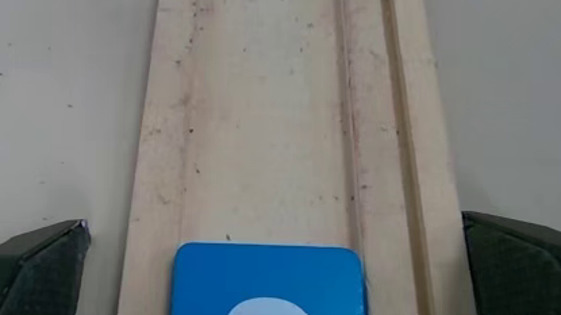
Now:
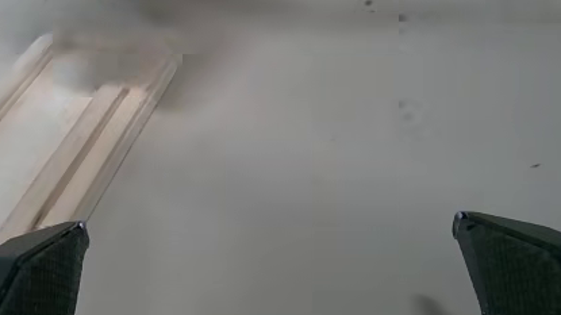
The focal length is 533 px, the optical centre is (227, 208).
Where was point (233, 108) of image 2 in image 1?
out of view
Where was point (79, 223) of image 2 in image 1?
moved
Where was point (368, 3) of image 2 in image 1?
out of view
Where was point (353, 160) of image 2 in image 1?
out of view
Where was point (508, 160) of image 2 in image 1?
out of view
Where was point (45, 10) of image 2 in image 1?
out of view
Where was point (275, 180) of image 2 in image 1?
out of view
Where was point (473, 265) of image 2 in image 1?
on the gripper
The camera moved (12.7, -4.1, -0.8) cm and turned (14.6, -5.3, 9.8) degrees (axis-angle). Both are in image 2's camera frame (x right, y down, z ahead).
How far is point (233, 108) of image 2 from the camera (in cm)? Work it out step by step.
In image 1: out of view, so can't triangulate
Estimated depth ~ 16.9 cm
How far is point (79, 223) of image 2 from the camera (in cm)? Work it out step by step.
In image 1: it moved, so can't triangulate
Estimated depth ~ 9.6 cm
